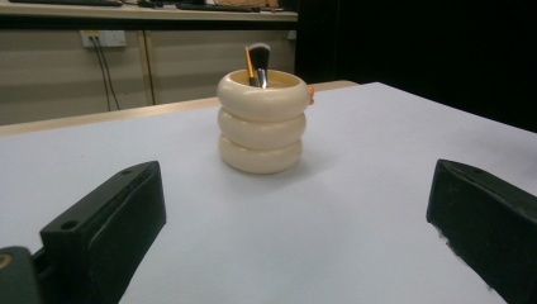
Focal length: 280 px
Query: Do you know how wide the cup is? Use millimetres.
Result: 96 millimeters
